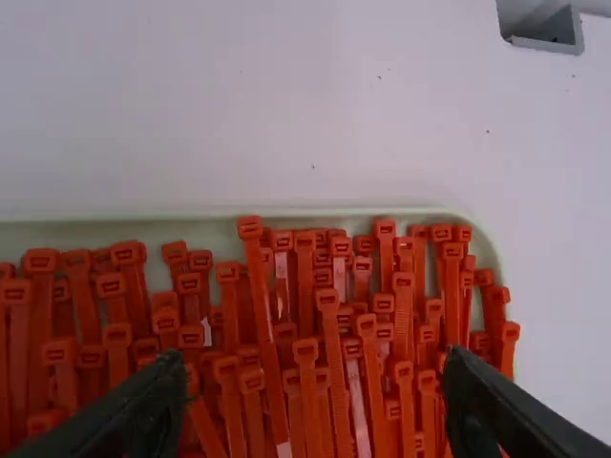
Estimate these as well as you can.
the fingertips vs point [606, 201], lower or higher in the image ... Lower.
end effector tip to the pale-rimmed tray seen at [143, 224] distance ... 0.090 m.
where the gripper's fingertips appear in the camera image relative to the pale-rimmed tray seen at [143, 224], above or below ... Below.
